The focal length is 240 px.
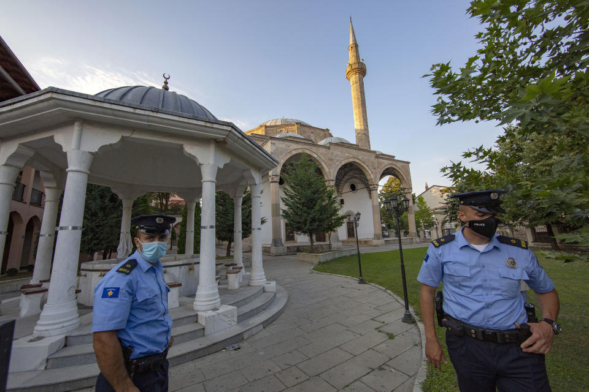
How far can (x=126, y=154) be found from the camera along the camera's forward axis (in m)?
6.21

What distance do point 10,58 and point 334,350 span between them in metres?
11.8

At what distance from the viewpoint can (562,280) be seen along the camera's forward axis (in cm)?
755

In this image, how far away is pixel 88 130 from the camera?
3836 mm

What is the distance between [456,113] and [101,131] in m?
5.21

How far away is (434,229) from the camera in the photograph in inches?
983

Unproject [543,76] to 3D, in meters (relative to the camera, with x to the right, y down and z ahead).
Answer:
(2.52, -1.22, 2.40)

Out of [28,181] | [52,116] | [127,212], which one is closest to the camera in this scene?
[52,116]

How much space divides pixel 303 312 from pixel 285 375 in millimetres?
2393

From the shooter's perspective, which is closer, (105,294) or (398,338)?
(105,294)

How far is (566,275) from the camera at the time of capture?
8336 mm

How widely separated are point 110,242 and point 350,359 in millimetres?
11645

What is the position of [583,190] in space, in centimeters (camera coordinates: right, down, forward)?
(251, -5, 206)

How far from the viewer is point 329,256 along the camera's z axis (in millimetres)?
14234

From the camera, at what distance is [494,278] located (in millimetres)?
1846

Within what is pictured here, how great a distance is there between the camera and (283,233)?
75.6ft

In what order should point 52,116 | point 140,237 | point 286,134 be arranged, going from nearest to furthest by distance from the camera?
point 140,237
point 52,116
point 286,134

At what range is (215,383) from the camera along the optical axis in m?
2.88

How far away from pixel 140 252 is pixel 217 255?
56.8 feet

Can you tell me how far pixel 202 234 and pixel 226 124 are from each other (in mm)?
2142

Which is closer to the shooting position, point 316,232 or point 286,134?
point 316,232

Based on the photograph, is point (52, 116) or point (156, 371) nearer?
point (156, 371)

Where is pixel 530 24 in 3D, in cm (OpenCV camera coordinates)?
(224, -163, 225)
